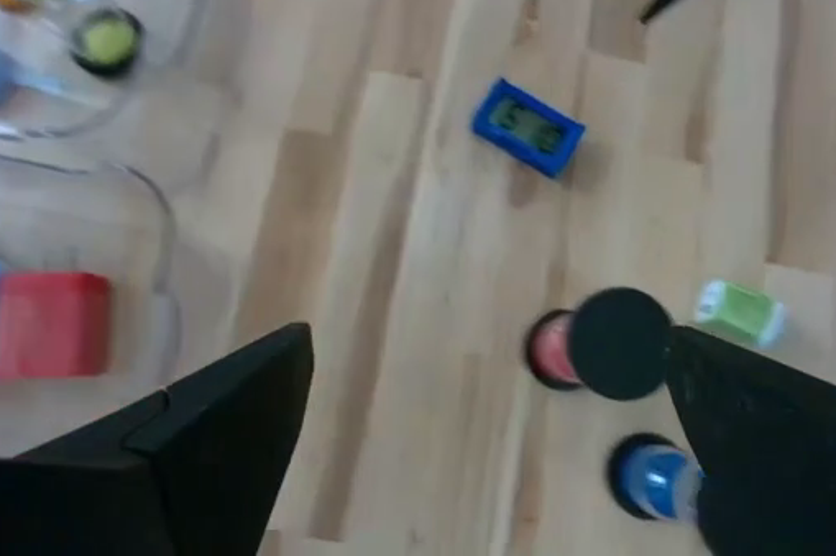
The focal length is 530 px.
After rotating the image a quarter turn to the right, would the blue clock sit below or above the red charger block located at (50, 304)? below
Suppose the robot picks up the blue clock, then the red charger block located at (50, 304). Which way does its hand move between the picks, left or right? left
